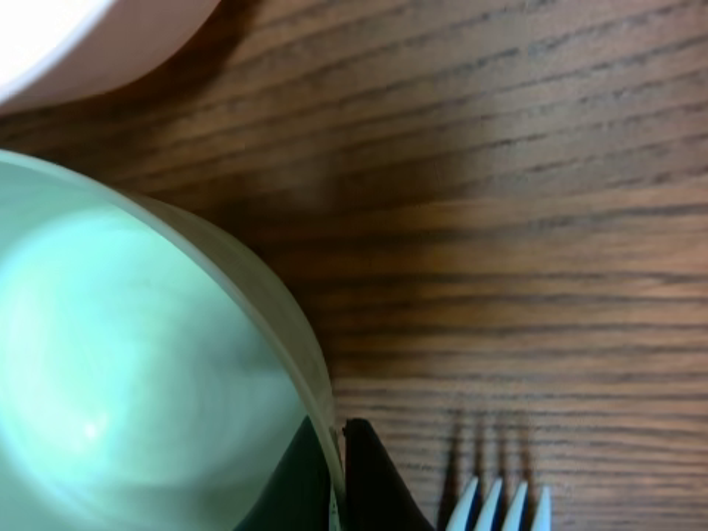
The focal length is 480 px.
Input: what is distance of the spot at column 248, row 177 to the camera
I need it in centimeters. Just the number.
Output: 11.0
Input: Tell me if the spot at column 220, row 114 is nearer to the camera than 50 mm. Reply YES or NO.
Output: NO
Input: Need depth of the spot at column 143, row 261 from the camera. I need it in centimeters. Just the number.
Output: 11.0
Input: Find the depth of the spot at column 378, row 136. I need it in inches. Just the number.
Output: 4.1
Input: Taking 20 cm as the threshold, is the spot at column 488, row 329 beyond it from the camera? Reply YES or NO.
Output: NO
